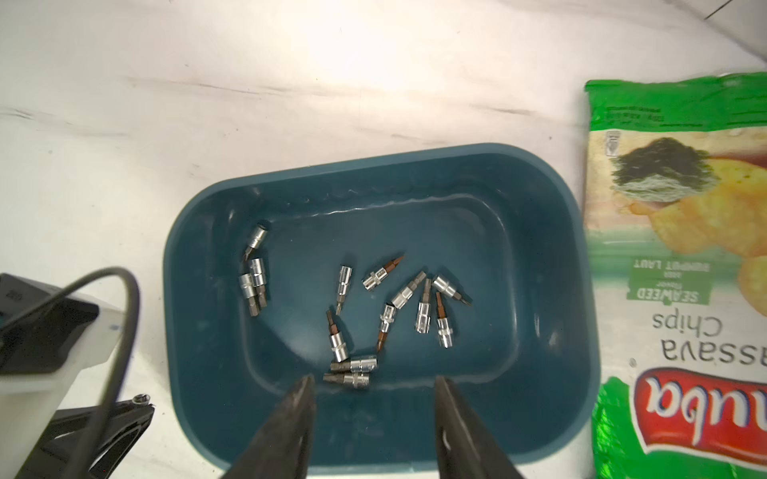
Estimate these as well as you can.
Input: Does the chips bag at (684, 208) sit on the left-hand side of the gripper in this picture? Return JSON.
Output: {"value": false}
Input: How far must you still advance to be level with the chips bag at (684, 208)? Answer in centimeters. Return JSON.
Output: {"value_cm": 11.2}
